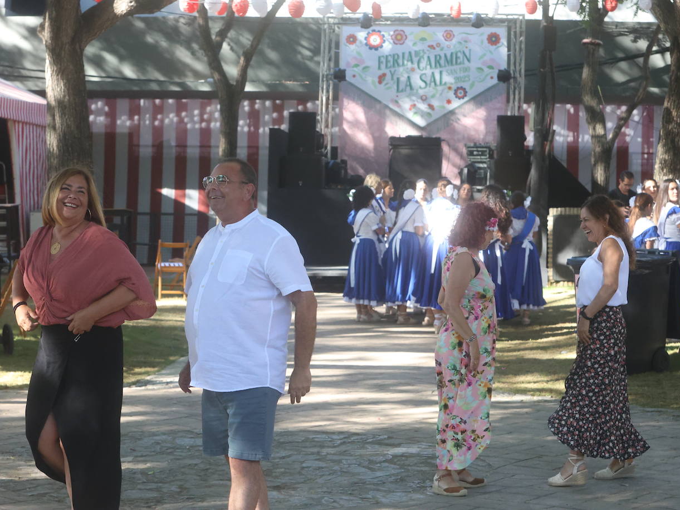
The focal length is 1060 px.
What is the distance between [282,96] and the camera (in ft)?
83.3

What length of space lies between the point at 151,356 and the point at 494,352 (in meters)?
5.64

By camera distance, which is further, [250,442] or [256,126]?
[256,126]

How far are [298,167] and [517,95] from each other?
5.49 metres

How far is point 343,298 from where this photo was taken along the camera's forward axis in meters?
14.2

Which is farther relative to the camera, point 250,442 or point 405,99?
point 405,99

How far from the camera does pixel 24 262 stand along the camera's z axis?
4756 millimetres

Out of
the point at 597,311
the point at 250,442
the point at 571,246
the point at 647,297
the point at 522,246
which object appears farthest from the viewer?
the point at 571,246

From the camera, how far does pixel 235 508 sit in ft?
13.7

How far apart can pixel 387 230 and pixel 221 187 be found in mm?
10249

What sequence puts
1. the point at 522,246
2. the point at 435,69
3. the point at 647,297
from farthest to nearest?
the point at 435,69 > the point at 522,246 > the point at 647,297

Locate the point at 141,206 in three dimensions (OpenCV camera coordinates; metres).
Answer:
(-4.87, -1.20, 26.00)

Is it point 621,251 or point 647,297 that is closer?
point 621,251

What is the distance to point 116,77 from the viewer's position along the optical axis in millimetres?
25004

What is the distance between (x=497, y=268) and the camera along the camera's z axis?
13.3m

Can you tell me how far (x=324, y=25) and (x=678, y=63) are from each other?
1069cm

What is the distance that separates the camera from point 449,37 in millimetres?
22610

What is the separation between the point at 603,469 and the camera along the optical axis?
6.17 metres

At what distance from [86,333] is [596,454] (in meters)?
2.96

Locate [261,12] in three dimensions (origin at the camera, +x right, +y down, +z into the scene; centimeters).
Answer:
(-123, -381, 1662)

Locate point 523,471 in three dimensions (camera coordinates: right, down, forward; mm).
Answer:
(1067, 1259, 6145)

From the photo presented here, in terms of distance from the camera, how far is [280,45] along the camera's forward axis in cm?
2512

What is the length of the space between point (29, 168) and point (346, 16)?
7.38 m
